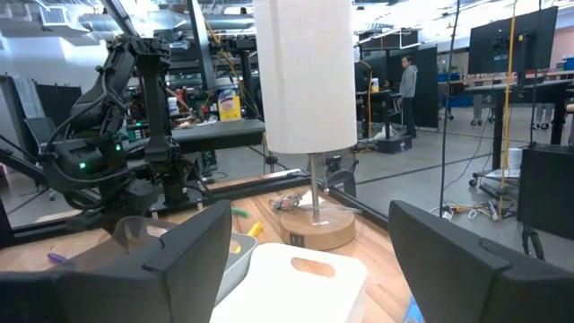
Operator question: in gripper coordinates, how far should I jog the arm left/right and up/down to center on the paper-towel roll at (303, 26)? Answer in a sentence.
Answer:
The in-plane displacement from the gripper axis to the paper-towel roll at (303, 26) amounts to 1.5 centimeters to the right and 9.2 centimeters up.
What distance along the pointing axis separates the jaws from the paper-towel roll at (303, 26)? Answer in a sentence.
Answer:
Along the tool axis, the paper-towel roll at (303, 26) sits beyond the tool tip by 33.1 centimeters.
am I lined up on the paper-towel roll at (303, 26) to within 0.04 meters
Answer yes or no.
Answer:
no
